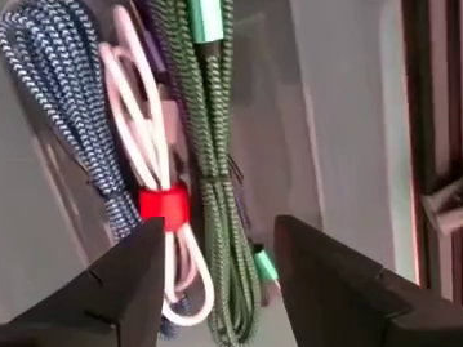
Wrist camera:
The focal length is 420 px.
**To grab the translucent grey bin at (7, 203), do I steer left or right?**
left

